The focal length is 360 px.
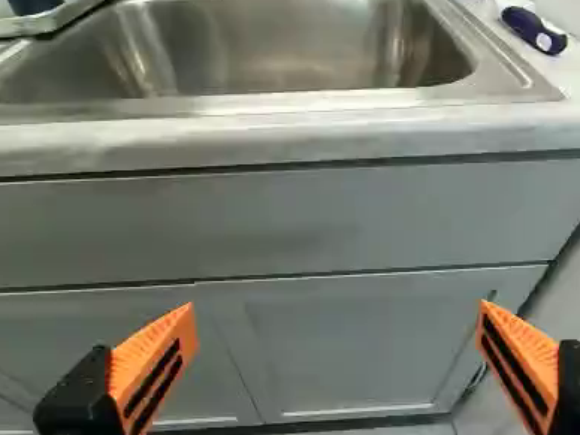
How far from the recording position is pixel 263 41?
0.677 meters

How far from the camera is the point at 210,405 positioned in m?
0.751

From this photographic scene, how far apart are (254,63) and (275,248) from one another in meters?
0.440

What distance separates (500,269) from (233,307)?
35.0 cm

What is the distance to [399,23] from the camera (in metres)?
0.613

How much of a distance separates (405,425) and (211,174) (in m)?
0.858

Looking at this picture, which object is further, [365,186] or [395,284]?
[395,284]

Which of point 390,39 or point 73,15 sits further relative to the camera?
point 390,39

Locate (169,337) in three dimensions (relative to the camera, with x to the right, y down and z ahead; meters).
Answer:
(-0.051, 0.052, 0.158)

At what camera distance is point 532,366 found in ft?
0.376

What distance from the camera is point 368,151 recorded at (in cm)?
30.7

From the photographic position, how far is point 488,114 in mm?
287

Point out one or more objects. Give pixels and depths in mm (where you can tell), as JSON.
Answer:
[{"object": "steel sink", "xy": [247, 47], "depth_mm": 685}, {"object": "tray", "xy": [6, 12]}]

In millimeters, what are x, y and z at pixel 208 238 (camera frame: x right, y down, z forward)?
(-88, 23, 403)

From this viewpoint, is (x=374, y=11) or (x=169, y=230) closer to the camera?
(x=169, y=230)

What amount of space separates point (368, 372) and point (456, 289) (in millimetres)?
284

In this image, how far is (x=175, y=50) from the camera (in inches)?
27.34

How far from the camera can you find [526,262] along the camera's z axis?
0.408m
